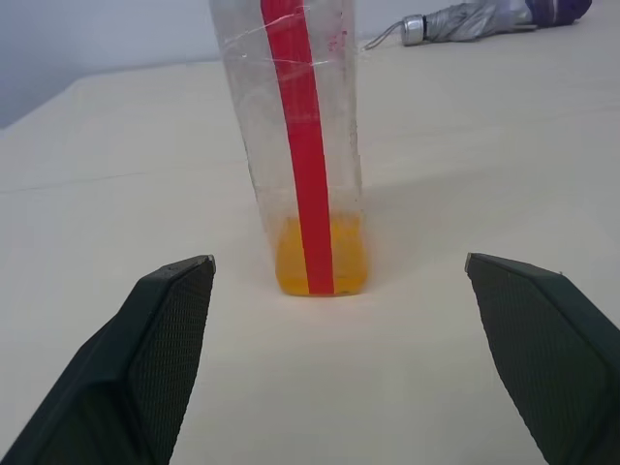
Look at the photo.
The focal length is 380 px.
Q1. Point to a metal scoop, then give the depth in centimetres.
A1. I'd need a view that shows the metal scoop, and this one doesn't.

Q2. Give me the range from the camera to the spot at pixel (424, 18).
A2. Somewhere near 50.7 cm.

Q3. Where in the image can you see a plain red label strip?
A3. (302, 165)

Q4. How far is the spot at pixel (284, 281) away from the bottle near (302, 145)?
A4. Looks like 6.5 cm.

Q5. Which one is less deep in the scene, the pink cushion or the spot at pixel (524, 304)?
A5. I can't tell, because I don't see any pink cushion.

